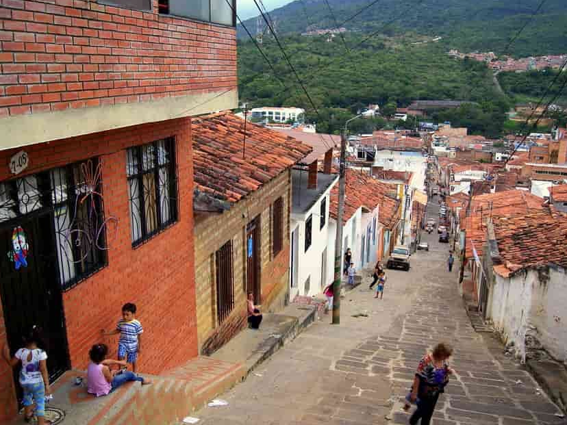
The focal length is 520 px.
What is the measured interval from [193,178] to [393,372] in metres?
4.91

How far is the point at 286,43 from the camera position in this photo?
32.7 m

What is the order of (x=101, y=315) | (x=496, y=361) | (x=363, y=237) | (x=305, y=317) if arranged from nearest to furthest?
(x=101, y=315) < (x=496, y=361) < (x=305, y=317) < (x=363, y=237)

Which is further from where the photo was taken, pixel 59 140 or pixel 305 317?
pixel 305 317

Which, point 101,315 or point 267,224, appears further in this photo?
point 267,224

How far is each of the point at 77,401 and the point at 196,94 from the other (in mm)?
3906

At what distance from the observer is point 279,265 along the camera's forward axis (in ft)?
45.2

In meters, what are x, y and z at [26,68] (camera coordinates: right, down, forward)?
(-1.96, -1.10, 3.97)

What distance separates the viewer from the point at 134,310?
20.2 ft

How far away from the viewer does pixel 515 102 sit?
75203mm

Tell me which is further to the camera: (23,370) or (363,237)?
(363,237)

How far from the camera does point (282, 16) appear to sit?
79.4m

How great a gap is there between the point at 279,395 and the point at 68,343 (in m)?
3.41

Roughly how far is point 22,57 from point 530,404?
806cm

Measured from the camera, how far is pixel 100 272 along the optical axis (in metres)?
6.02

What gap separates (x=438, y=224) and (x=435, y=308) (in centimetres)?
5066

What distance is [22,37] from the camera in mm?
3911

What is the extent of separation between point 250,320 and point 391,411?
183 inches

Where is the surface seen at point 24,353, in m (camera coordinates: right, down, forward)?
(-2.36, 1.29, 4.75)

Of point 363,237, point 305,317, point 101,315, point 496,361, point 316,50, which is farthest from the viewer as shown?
point 316,50

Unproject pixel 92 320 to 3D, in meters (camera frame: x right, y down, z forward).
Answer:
(-2.18, 1.24, 5.94)

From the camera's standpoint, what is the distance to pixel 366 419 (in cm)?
679

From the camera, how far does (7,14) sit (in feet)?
12.3
